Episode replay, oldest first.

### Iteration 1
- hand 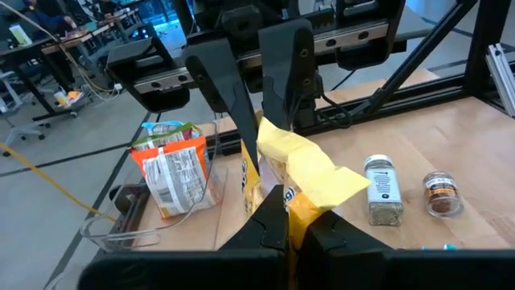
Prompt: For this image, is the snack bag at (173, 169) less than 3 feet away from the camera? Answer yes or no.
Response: yes

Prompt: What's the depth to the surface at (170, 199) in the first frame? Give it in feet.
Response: 1.4 feet


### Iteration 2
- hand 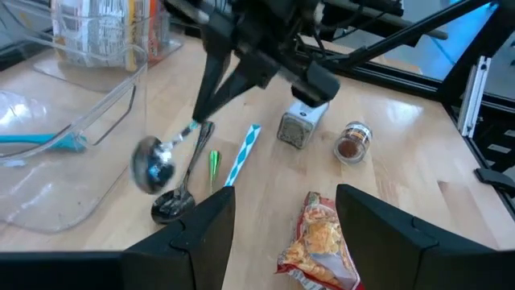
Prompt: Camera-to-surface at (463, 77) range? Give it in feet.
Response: 1.6 feet

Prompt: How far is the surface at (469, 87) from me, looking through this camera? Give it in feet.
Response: 1.6 feet

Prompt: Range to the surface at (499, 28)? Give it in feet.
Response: 1.5 feet

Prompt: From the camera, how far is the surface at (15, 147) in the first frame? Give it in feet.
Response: 10.6 feet

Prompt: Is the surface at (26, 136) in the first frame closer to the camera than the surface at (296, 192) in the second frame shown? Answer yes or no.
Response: no

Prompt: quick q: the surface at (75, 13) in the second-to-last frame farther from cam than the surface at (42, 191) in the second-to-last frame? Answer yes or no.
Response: yes

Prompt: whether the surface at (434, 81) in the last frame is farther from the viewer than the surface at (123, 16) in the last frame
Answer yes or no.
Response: yes

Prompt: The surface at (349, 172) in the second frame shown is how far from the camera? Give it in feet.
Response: 1.1 feet

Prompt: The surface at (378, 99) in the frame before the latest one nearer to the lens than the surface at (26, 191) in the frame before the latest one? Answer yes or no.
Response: yes

